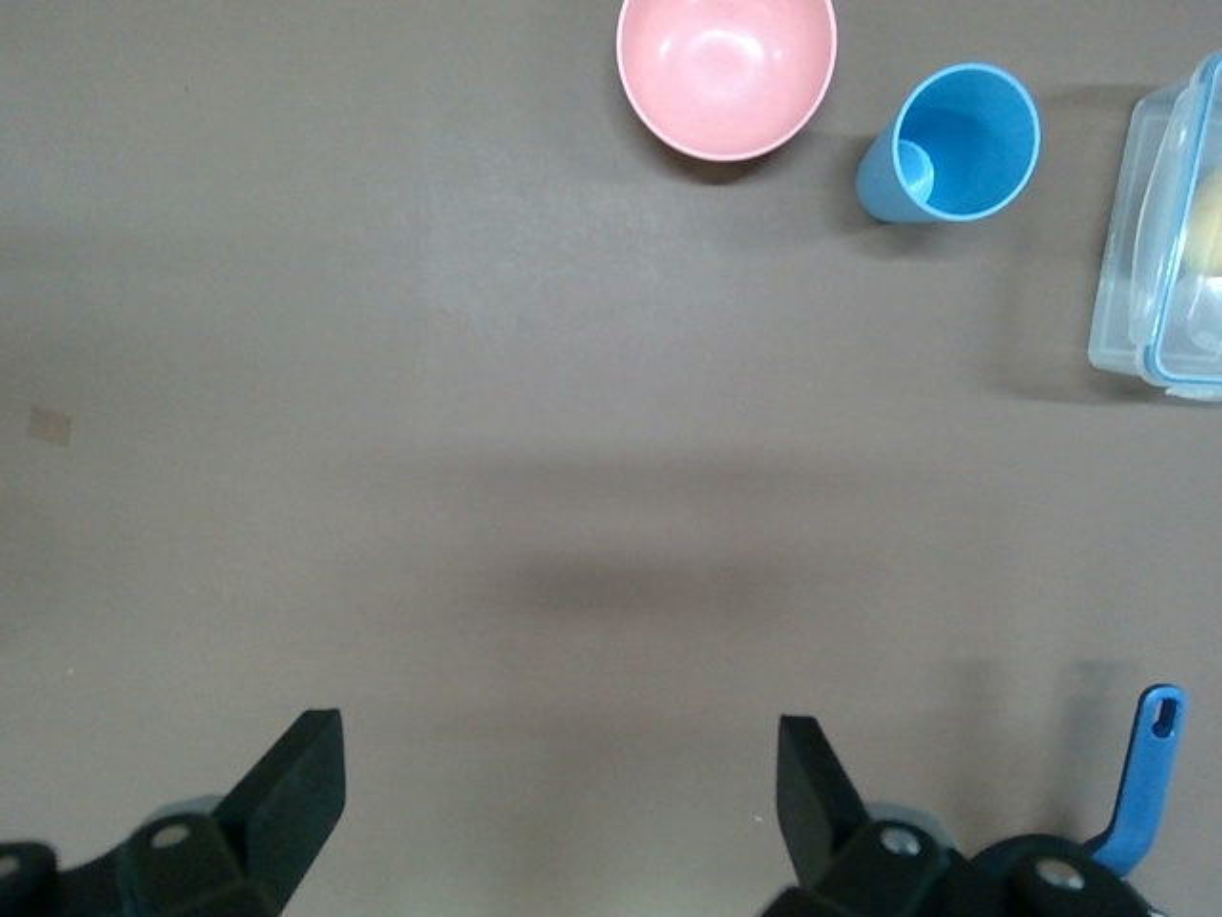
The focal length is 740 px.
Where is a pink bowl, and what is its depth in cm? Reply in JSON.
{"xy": [722, 77], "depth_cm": 48.8}
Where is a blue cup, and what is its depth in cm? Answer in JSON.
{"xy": [957, 153], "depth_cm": 47.6}
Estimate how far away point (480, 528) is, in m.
0.552
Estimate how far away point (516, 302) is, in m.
0.524
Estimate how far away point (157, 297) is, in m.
0.522
